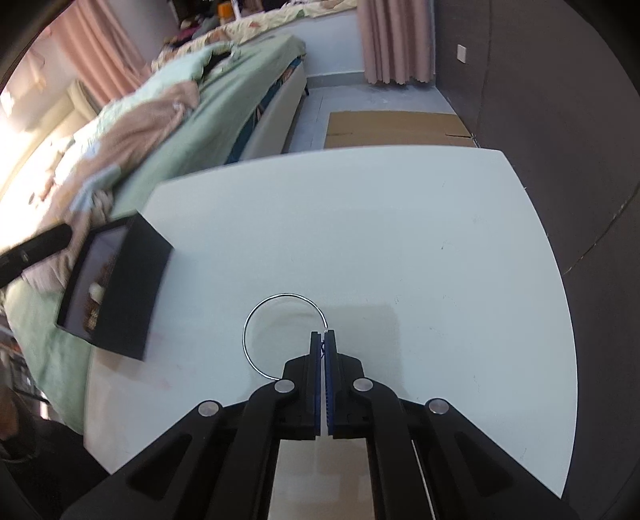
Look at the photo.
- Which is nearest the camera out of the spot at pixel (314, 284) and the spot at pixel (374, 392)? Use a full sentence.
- Of the spot at pixel (374, 392) and the spot at pixel (314, 284), the one nearer the lens is the spot at pixel (374, 392).
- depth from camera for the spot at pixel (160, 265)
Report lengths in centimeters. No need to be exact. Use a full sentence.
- In this image, the depth of the spot at pixel (160, 265) is roughly 19 cm.
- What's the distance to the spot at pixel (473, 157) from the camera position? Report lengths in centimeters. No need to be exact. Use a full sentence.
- From the viewpoint of this photo, the spot at pixel (473, 157) is 19 cm away.
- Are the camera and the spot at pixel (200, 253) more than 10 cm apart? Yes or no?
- yes
